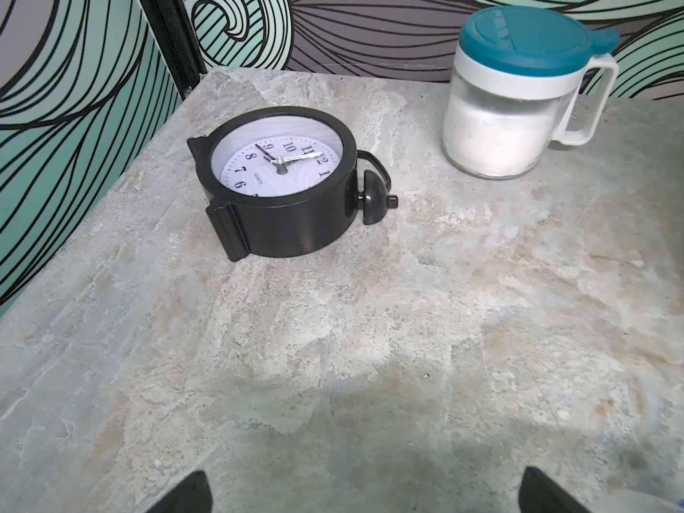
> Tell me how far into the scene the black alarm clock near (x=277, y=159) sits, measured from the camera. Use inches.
approximately 8.9 inches
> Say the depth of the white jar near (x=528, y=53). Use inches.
approximately 7.7 inches
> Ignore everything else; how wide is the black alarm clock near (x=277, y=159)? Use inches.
approximately 4.1 inches
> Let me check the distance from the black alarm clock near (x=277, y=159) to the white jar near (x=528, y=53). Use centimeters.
approximately 16.9 centimeters
